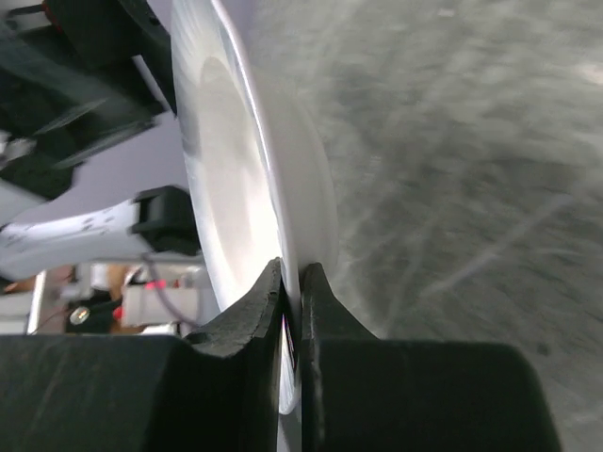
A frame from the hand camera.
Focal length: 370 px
Operator: What distance is the spot at pixel <97, 197> from the camera at (cm)? Roughly is fine.
Robot: It's 76 cm away.
Operator: How much distance separates the camera from the spot at pixel <545, 285> (cm)? Roughly is fine.
Robot: That's 16 cm.
Operator: Distance of the spot at pixel <397, 184> from the lens (cm)? Roughly is fine.
Robot: The depth is 26 cm.
Operator: I'm trying to tell which is farther from the camera, the spot at pixel <480, 348> or the spot at pixel <190, 323>.
Robot: That's the spot at pixel <190, 323>.
Operator: Is the spot at pixel <255, 439> further away from the camera than the spot at pixel <512, 326>? Write 1 for yes and 0 for no.
Robot: 0
Operator: How far off is the spot at pixel <512, 326> from the spot at pixel <397, 184> (cm)? Roughly is fine.
Robot: Somewhere around 12 cm.
Operator: how far is the spot at pixel <480, 348> from the spot at pixel <97, 197> in real life
(Unit: cm) Roughly is fine.
Robot: Approximately 86 cm.
